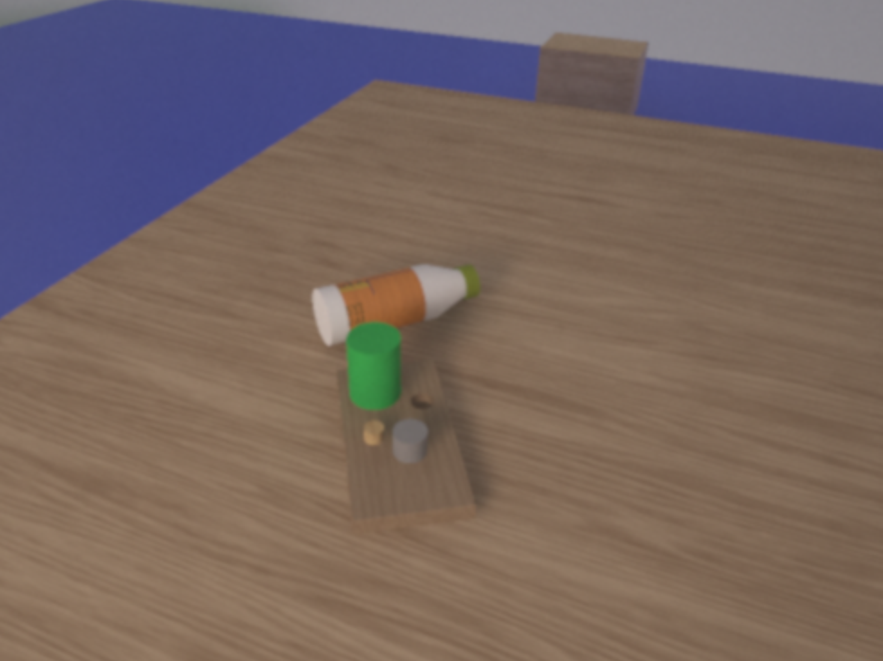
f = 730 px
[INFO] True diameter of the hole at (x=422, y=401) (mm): 17
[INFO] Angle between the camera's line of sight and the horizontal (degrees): 36
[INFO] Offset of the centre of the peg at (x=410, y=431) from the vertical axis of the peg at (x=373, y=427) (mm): 28
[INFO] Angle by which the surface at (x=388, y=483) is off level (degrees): 0
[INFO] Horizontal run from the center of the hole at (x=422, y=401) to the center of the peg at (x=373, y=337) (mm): 36
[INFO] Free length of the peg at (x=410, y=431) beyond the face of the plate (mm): 18
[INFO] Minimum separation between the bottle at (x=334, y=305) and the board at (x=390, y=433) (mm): 33
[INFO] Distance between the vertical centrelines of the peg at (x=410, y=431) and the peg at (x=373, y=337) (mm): 65
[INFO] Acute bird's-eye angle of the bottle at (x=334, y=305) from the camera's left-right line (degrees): 26
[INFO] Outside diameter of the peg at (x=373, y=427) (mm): 14
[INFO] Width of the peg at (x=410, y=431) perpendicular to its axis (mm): 23
